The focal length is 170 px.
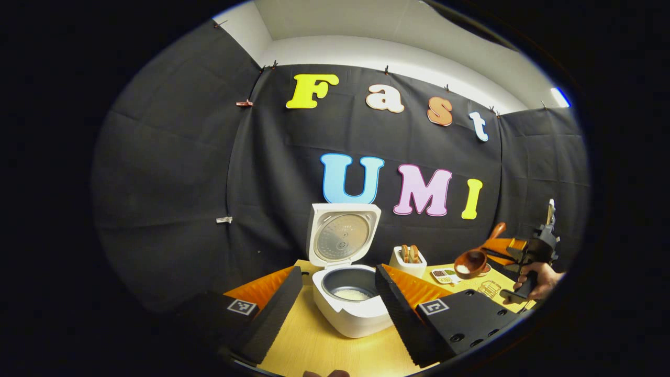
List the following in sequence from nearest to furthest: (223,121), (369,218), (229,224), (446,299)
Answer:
(446,299) → (369,218) → (223,121) → (229,224)

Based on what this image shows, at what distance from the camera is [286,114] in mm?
842

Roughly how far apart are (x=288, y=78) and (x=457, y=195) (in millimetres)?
1389

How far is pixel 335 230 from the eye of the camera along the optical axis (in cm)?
48.8

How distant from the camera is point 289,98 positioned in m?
0.84

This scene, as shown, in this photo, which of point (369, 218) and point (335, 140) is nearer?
point (369, 218)

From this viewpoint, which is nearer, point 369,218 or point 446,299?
point 446,299

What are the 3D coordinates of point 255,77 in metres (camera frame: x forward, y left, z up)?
(0.788, 0.544, 0.877)

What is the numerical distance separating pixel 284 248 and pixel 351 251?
1.656 feet

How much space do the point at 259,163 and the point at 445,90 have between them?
142.8 centimetres

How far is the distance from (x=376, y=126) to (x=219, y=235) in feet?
3.60

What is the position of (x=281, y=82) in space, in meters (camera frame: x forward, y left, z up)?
(0.826, 0.348, 0.799)

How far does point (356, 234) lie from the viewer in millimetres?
535

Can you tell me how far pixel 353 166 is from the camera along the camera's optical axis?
2.851ft

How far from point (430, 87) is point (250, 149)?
1.31m

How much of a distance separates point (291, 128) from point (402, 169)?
2.179 feet

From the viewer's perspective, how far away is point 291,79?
0.83 m

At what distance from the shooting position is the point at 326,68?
2.719ft

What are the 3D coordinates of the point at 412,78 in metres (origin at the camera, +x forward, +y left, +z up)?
(0.838, -0.540, 0.906)

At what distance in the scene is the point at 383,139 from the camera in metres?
0.86

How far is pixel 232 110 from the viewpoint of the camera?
0.70 m

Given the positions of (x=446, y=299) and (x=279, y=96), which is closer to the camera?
(x=446, y=299)

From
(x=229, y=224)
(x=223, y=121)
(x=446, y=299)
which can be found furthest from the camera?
(x=229, y=224)
